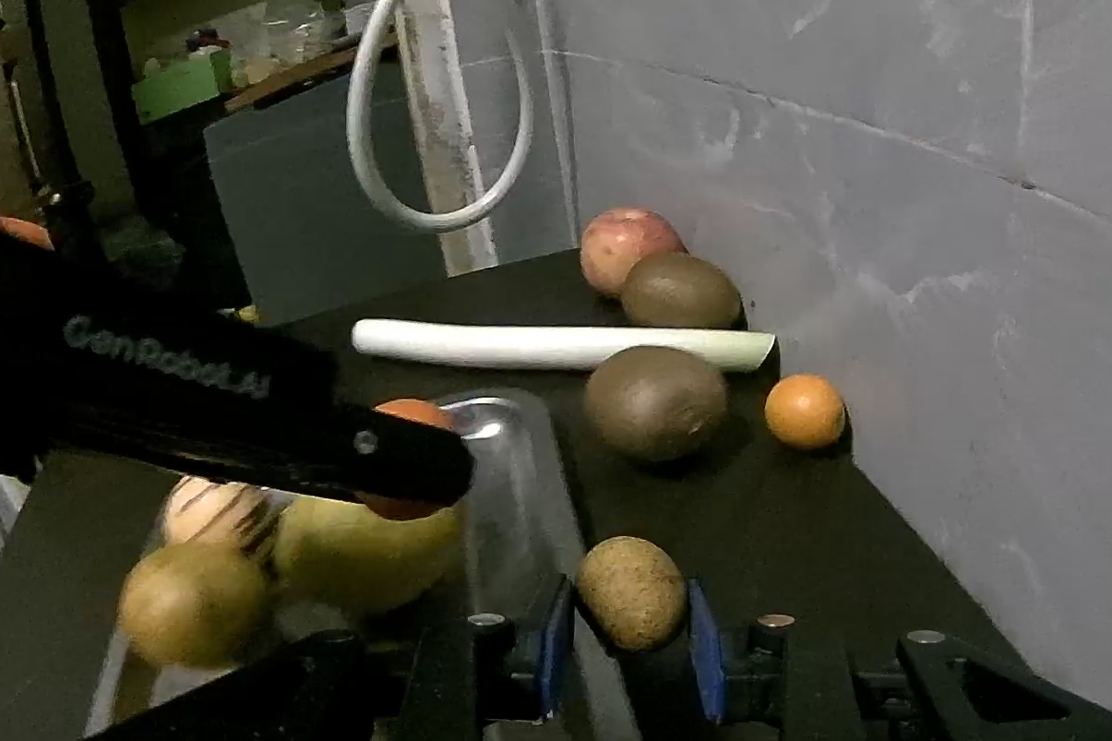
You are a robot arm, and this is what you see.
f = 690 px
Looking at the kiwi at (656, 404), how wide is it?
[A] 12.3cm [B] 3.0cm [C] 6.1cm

[C]

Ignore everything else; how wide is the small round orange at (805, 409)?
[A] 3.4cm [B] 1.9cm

[A]

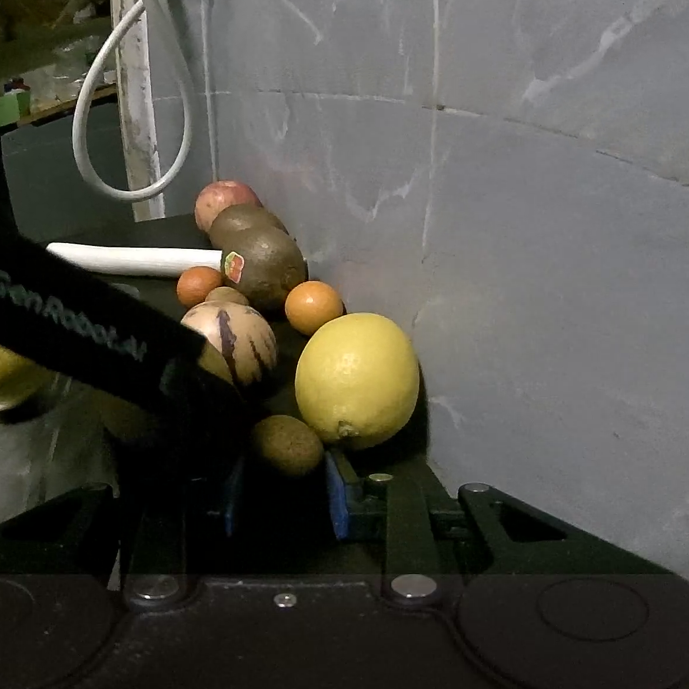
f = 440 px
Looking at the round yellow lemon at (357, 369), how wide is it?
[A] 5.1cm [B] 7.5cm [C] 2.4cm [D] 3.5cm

[A]

